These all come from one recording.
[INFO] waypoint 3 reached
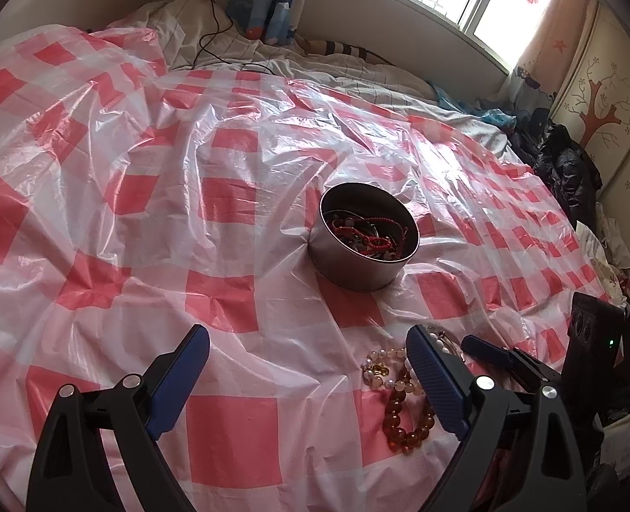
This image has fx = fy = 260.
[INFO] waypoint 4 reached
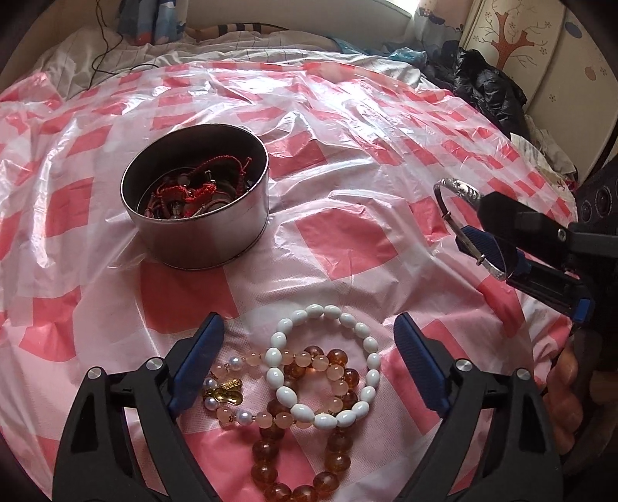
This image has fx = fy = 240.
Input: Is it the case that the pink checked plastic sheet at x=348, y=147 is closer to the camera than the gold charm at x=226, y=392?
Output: No.
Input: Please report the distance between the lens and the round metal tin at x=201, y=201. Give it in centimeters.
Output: 11.7 cm.
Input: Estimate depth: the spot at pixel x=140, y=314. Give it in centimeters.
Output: 10.2 cm.
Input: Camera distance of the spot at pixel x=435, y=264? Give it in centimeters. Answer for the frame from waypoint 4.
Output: 16.2 cm.
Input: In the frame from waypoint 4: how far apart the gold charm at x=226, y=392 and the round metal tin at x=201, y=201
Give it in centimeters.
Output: 9.7 cm.
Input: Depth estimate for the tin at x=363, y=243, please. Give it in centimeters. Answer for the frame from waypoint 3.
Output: 22.7 cm.
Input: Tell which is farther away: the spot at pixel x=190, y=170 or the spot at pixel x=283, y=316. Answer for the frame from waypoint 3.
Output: The spot at pixel x=190, y=170.
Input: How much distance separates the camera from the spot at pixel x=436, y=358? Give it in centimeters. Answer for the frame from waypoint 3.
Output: 8.4 cm.
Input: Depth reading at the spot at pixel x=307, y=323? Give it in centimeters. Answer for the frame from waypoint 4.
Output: 12.4 cm.
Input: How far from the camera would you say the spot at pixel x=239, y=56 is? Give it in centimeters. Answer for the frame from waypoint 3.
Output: 55.9 cm.
